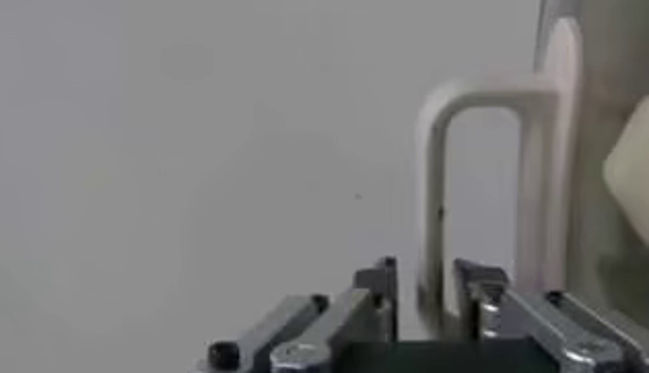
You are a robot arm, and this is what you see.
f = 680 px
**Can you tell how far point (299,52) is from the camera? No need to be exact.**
Roughly 51 cm.

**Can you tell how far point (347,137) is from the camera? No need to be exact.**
Roughly 53 cm.

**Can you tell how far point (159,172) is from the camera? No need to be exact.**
Roughly 54 cm.

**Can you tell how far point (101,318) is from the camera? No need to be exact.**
Roughly 58 cm.

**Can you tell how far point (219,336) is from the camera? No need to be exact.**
Roughly 58 cm.

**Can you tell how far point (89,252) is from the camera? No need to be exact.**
Roughly 57 cm.

